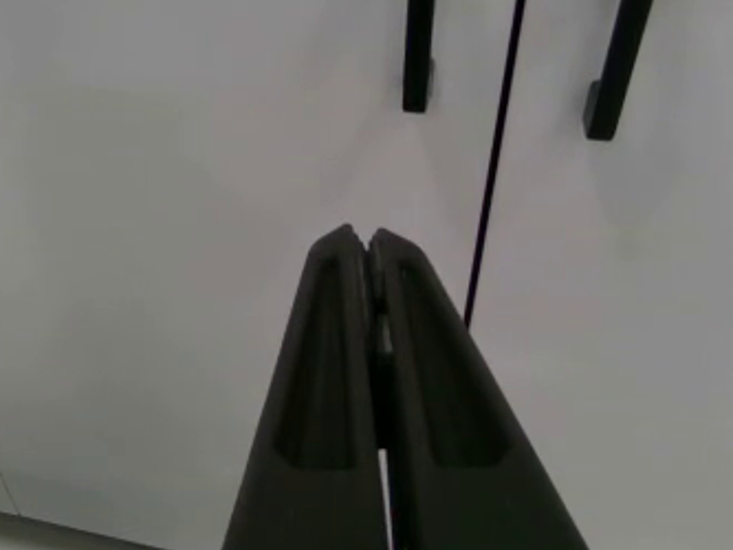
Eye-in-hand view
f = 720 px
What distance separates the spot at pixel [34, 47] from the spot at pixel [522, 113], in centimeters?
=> Approximately 25.2 cm.
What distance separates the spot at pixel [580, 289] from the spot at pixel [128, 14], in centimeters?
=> Approximately 27.3 cm.
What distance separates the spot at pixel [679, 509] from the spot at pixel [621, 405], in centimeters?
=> Approximately 11.1 cm.
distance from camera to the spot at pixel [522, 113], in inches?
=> Looks like 13.2 in.
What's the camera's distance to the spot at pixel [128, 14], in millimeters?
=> 345 mm.
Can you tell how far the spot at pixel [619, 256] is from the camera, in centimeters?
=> About 37.3 cm.
